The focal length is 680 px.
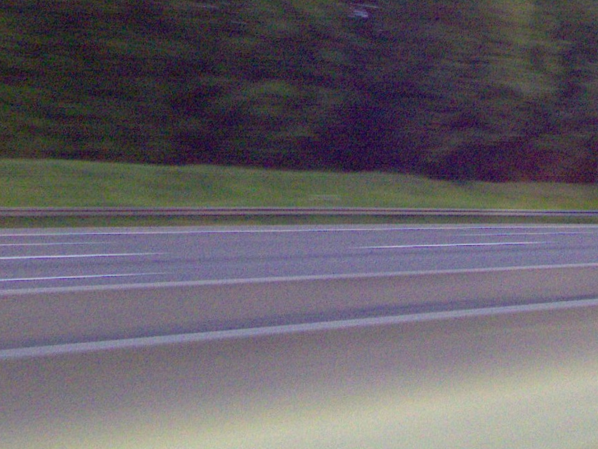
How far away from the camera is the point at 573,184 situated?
143ft

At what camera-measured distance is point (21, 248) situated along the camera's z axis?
17.8 metres

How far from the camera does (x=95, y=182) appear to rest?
31.7 meters

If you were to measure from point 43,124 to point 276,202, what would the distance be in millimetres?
13900

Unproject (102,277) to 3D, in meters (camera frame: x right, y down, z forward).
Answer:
(-3.19, 0.85, 12.00)

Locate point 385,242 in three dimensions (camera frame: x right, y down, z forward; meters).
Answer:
(2.63, 0.52, 20.19)

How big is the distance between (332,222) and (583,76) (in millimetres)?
30063

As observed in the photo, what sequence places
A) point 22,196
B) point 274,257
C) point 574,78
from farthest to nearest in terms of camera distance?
1. point 574,78
2. point 22,196
3. point 274,257

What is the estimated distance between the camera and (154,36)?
129ft

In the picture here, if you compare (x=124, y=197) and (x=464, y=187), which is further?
(x=464, y=187)

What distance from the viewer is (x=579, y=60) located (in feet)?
163

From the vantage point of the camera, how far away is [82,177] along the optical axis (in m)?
32.1

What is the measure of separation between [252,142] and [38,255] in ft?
91.8

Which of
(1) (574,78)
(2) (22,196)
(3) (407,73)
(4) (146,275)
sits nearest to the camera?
(4) (146,275)

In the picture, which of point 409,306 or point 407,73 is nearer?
point 409,306

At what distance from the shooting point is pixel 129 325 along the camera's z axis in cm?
437

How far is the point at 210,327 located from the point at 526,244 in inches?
660

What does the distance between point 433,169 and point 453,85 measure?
11341 mm

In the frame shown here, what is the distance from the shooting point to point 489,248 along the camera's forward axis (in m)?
17.9

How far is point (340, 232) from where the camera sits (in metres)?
24.4

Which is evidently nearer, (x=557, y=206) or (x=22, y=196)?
(x=22, y=196)

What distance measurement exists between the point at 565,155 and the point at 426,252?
32.3m

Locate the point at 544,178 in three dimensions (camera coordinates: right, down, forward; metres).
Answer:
(19.15, -3.45, 50.64)
